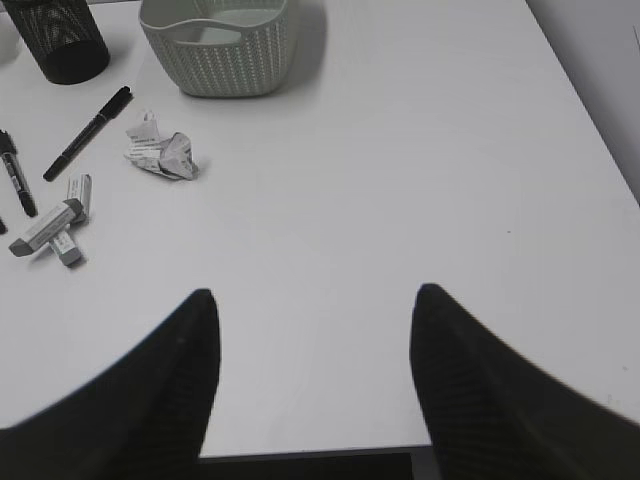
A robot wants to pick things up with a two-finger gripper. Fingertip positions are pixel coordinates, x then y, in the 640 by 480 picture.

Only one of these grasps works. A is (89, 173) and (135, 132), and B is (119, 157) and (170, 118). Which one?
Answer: B

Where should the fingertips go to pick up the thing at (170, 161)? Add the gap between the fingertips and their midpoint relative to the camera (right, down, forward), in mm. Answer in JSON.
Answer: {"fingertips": [[118, 148], [206, 142]], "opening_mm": 86, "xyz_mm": [-155, -73, 479]}

